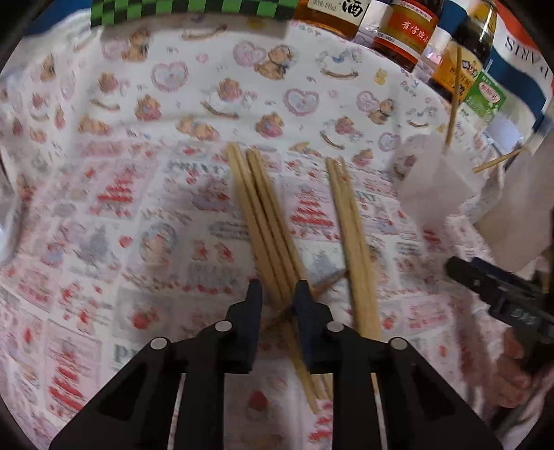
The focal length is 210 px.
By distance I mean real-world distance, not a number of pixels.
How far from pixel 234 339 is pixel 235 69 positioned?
201mm

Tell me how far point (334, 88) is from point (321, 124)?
0.151 ft

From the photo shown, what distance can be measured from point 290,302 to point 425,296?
0.463 ft

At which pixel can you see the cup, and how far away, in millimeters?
[432,180], 186 millimeters

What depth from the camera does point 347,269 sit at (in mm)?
160

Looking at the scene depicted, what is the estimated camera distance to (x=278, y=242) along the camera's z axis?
156 millimetres

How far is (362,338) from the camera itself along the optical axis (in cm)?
7.1

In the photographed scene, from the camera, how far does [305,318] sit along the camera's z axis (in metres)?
0.087

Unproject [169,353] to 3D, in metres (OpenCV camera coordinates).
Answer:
(-0.039, 0.045, 0.062)

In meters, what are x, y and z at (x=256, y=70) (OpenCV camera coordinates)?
(-0.017, -0.144, 0.151)

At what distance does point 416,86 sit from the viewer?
0.157 meters

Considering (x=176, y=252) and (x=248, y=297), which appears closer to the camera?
(x=248, y=297)

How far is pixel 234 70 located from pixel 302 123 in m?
0.092

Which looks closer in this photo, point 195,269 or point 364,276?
point 195,269

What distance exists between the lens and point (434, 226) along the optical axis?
0.743 ft

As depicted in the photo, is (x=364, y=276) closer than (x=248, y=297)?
No

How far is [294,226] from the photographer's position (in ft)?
0.560

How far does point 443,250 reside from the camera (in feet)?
0.700
